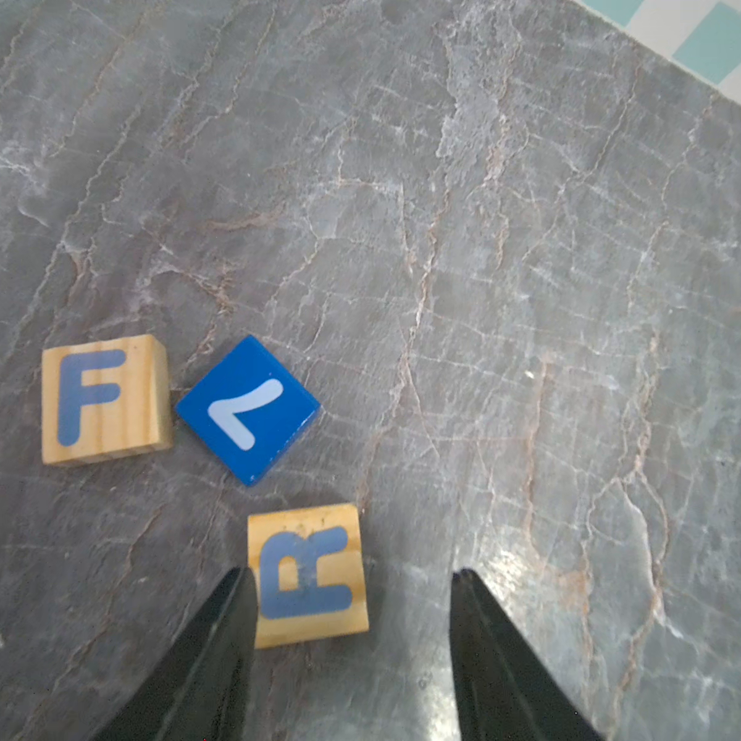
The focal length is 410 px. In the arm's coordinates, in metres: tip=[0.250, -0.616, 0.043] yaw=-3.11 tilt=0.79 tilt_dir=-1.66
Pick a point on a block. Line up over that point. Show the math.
Block: at (305, 544)
Where the gripper would land: (344, 583)
Gap right in the picture ~ -0.011 m
Gap up in the picture ~ 0.009 m
Picture right, in the arm's axes = (cos(yaw), sin(yaw)) = (cos(-3.11), sin(-3.11)) = (-1.000, -0.032)
Picture up, in the arm's axes = (-sin(yaw), cos(yaw)) = (0.032, -1.000)
Move = gap right * picture right + gap up * picture up = -0.011 * (-1.000, -0.032) + 0.009 * (0.032, -1.000) = (0.011, -0.009) m
Target = tip + move = (0.250, -0.616) + (0.011, -0.009) = (0.261, -0.625) m
Distance to move = sqrt(0.011**2 + (-0.009)**2) = 0.014 m
Lined up before the move (within 0.02 m)? 0.014 < 0.02, so yes
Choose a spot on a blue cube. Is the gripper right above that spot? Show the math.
Blue cube: at (247, 407)
Where the gripper would land: (344, 583)
Gap right in the picture ~ -0.028 m
Gap up in the picture ~ 0.043 m
Picture right, in the arm's axes = (cos(yaw), sin(yaw)) = (cos(-3.11), sin(-3.11)) = (-1.000, -0.032)
Picture up, in the arm's axes = (-sin(yaw), cos(yaw)) = (0.032, -1.000)
Move = gap right * picture right + gap up * picture up = -0.028 * (-1.000, -0.032) + 0.043 * (0.032, -1.000) = (0.029, -0.042) m
Target = tip + move = (0.250, -0.616) + (0.029, -0.042) = (0.279, -0.658) m
Distance to move = sqrt(0.029**2 + (-0.042)**2) = 0.051 m
Lined up (within 0.02 m)? 0.051 >= 0.02, so no
